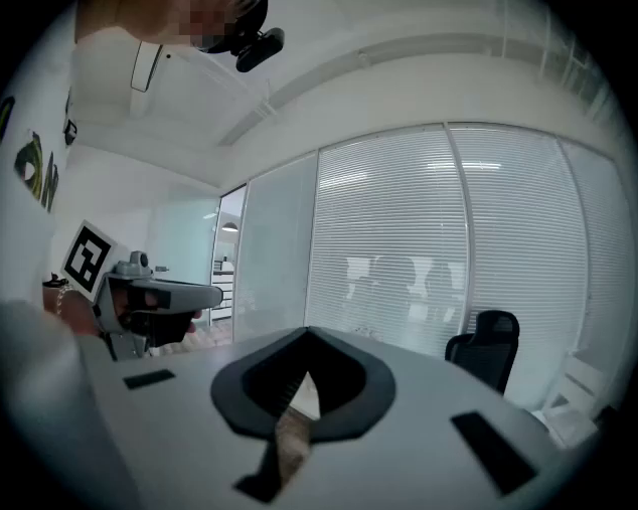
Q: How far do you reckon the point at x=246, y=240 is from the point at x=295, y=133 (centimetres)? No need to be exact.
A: 135 centimetres.
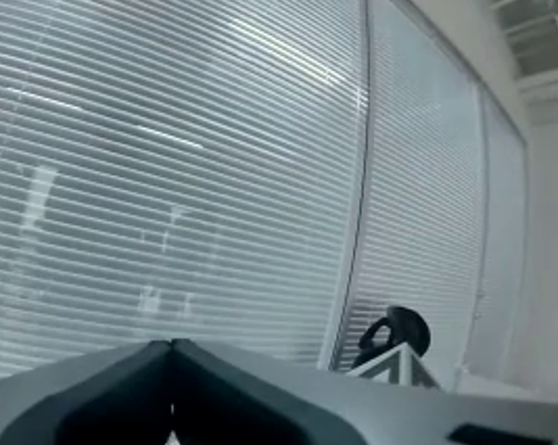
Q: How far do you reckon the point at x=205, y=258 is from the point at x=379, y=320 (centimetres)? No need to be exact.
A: 63 centimetres.
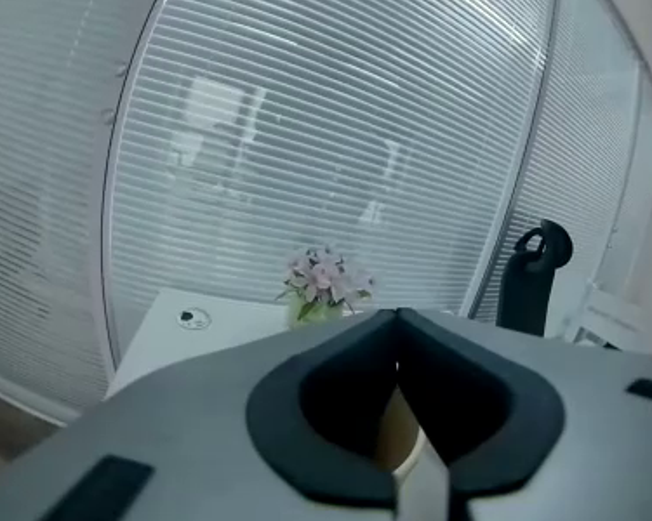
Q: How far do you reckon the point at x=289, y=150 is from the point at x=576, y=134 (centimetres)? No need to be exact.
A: 111 centimetres.
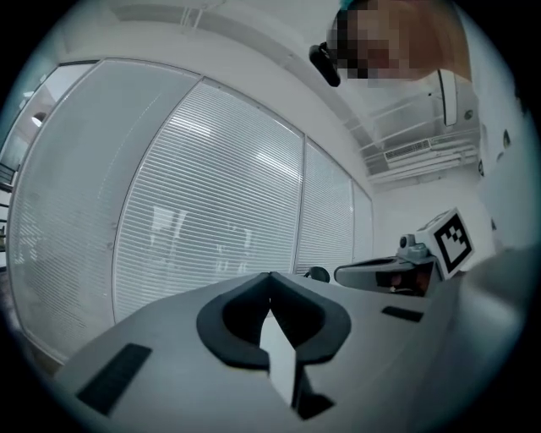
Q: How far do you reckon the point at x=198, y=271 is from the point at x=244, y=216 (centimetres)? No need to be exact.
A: 39 centimetres.
